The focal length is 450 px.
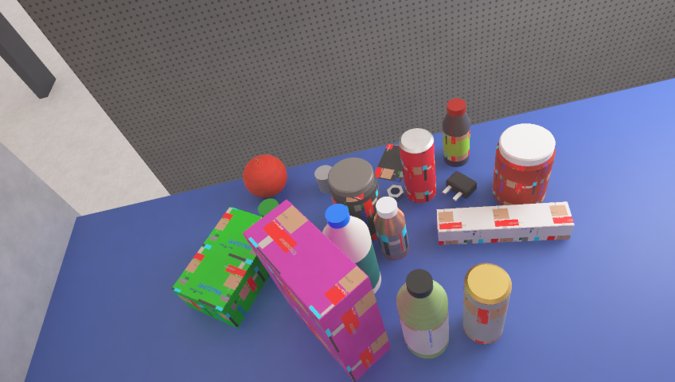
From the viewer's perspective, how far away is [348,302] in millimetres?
472

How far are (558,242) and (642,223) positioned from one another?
0.412ft

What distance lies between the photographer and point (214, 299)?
662 millimetres

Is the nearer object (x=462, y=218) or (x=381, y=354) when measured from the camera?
(x=381, y=354)

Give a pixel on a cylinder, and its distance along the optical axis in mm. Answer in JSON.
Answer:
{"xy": [322, 178], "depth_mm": 800}

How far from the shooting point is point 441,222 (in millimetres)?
697

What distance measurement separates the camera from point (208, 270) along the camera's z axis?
697 millimetres

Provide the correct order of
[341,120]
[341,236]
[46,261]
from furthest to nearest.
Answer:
[341,120] → [46,261] → [341,236]

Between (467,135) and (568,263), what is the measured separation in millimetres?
251

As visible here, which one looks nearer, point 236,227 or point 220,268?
point 220,268

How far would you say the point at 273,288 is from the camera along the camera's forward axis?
28.70 inches

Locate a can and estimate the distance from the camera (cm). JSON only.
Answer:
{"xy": [418, 165], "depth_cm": 69.4}

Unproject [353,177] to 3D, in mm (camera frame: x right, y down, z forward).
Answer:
(23, -20, 656)

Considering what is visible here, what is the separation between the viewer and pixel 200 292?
2.213 ft

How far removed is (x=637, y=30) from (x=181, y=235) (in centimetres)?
122.1

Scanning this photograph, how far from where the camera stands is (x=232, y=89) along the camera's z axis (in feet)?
3.78

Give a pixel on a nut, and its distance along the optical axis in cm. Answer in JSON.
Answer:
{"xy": [396, 189], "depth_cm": 79.6}

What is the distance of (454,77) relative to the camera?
47.60 inches

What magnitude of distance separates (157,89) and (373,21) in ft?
1.83

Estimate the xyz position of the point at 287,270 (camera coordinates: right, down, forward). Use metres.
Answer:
(-0.055, 0.087, 0.495)

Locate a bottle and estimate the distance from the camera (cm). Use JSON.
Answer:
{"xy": [456, 134], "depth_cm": 74.5}
